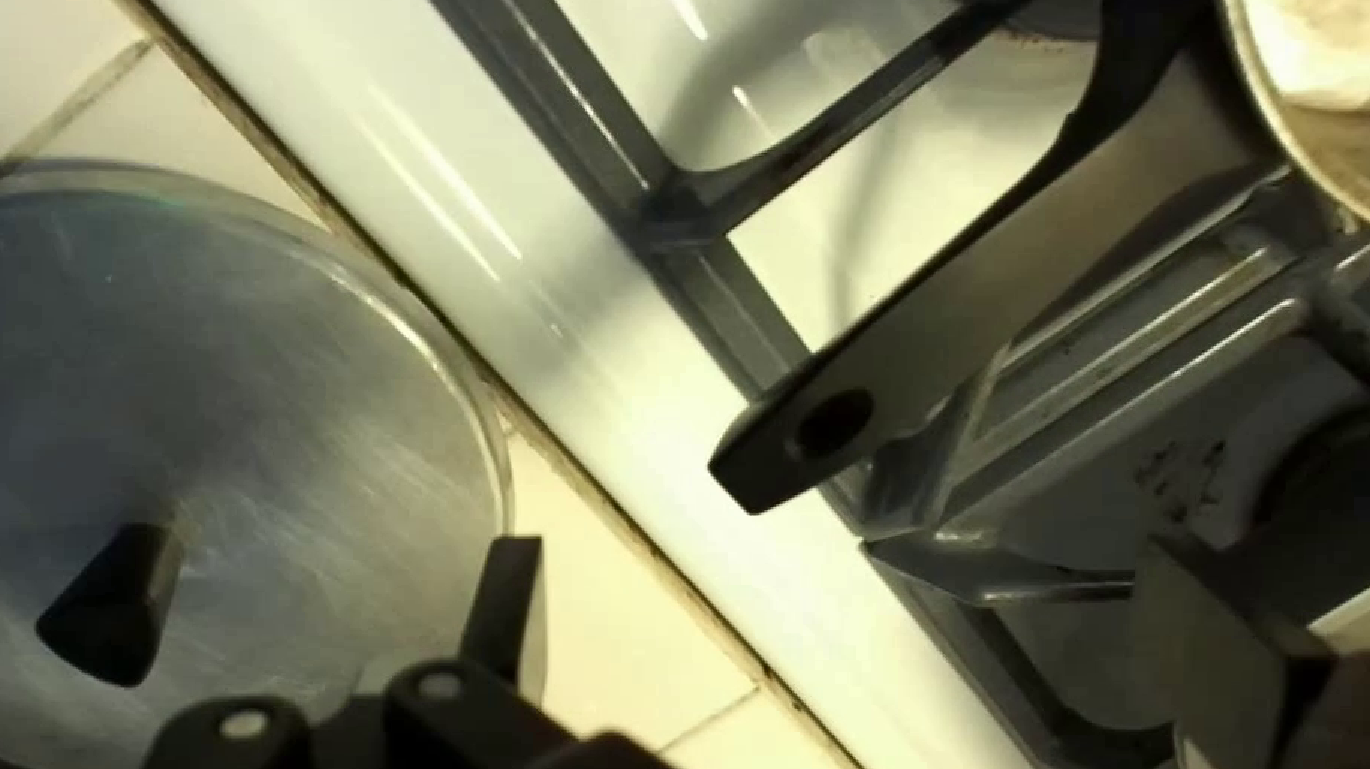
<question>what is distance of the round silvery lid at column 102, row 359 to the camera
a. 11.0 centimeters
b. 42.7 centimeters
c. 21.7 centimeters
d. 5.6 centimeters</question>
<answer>c</answer>
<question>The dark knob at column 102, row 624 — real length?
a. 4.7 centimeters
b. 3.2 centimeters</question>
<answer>b</answer>
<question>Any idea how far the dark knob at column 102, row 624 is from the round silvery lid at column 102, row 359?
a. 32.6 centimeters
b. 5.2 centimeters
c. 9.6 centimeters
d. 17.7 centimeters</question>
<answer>b</answer>
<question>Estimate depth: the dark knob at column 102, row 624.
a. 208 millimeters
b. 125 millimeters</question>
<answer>a</answer>
